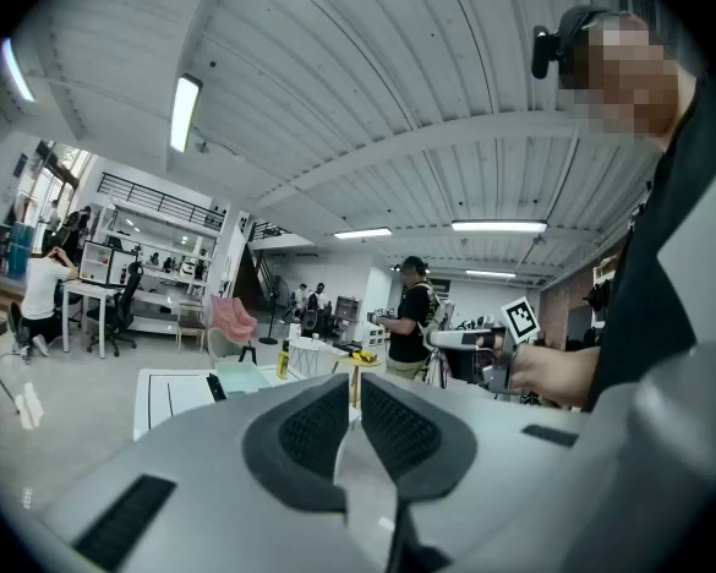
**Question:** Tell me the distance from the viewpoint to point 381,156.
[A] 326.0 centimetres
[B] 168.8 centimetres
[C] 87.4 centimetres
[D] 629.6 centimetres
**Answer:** B

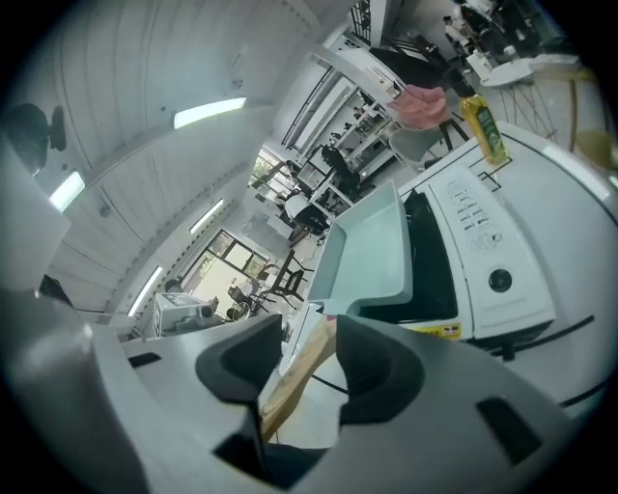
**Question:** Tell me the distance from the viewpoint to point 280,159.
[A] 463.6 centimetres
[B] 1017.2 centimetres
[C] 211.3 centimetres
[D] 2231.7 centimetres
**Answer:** A

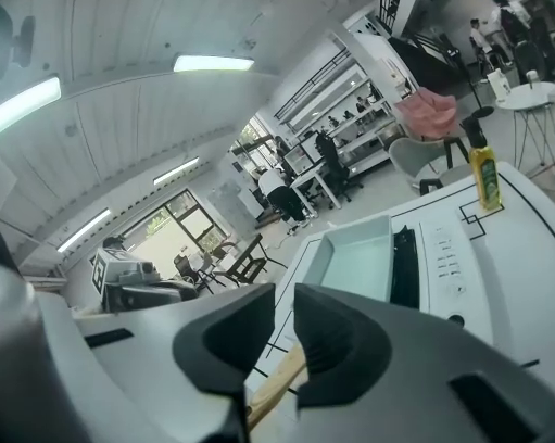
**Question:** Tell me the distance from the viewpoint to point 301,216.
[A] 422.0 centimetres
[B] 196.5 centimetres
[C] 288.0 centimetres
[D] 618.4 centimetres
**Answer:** C

